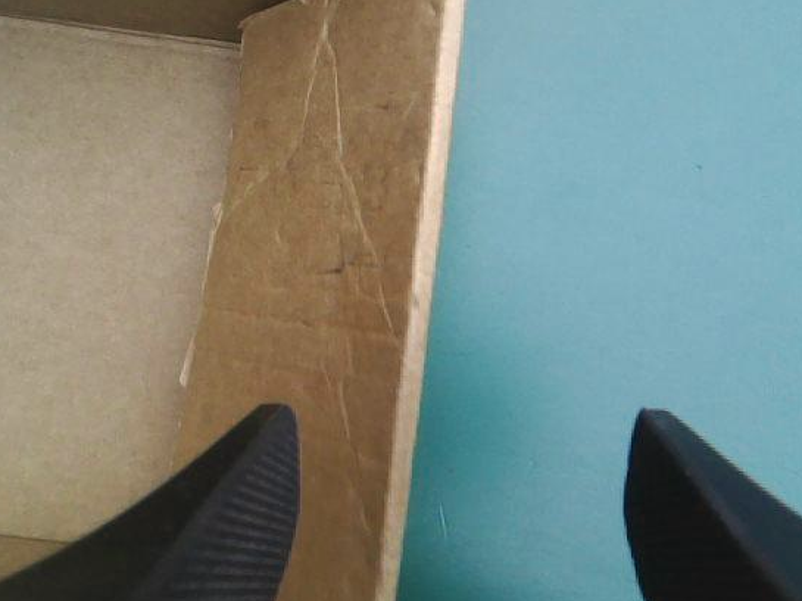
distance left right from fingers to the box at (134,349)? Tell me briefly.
About 4.4 in left, I think.
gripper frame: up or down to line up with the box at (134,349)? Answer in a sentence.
Go down.
